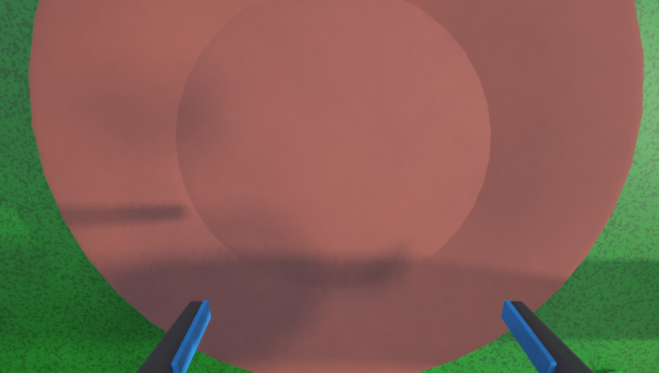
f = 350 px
* **camera-nearest of point (140, 264) and point (164, 66):** point (164, 66)
* **camera-nearest of point (502, 49) and point (263, 235):** point (502, 49)
* **camera-nearest of point (149, 266) and point (639, 120):** point (639, 120)
* **line length the plate at (336, 163) to point (164, 66) (cm):** 9
* **point (263, 235) to point (639, 120) dist (cm):** 18
* **depth reading for the plate at (336, 163) (cm):** 17
* **point (618, 26) distance from viewpoint (cm):** 13
* **true distance point (502, 49) to point (618, 26) (cm):** 4
